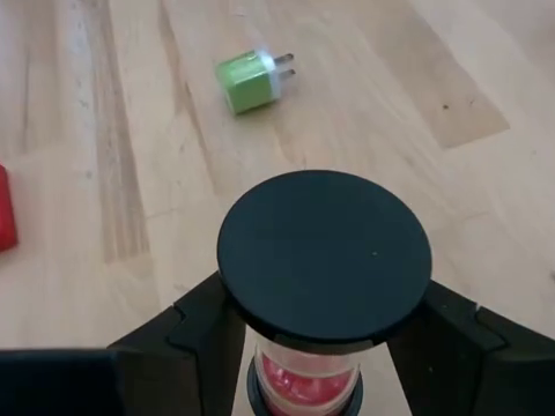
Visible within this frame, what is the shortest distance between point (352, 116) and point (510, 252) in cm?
12.7

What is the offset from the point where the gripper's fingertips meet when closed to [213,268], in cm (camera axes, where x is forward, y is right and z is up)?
(10.4, -4.6, -1.5)

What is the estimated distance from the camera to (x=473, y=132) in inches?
9.62

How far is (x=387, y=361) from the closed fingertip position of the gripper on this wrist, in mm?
105

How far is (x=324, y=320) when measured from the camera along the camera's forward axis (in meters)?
0.074

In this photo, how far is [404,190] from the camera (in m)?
0.228

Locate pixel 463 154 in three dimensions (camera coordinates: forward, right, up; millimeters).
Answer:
(237, 117, 34)

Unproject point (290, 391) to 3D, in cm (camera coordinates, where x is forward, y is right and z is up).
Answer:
(10.1, 0.4, -4.9)

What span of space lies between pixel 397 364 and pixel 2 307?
0.222m

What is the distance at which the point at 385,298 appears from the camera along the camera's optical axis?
75 millimetres

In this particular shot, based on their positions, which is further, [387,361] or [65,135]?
[65,135]

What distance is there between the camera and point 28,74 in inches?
11.75

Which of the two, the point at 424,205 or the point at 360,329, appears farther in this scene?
the point at 424,205

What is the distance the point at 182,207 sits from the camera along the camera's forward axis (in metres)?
0.233

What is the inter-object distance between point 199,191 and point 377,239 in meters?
0.171

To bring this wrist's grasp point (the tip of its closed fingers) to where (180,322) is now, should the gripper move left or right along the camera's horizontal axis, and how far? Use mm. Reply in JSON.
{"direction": "left", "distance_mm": 27}

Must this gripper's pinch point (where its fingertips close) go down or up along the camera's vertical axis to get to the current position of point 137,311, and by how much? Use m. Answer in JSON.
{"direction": "down", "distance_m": 0.038}

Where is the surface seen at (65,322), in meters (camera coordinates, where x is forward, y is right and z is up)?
(0.204, -0.117, -0.064)

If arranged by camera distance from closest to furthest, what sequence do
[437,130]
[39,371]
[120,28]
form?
[39,371] → [437,130] → [120,28]

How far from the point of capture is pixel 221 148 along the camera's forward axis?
252 mm

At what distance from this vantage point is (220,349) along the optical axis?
0.238ft

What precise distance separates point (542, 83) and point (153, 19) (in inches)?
12.02

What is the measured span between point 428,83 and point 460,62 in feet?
0.108

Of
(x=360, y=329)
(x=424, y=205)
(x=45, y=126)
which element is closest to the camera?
(x=360, y=329)

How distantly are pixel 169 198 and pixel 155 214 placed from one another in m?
0.013

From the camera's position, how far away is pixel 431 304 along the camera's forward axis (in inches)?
2.99
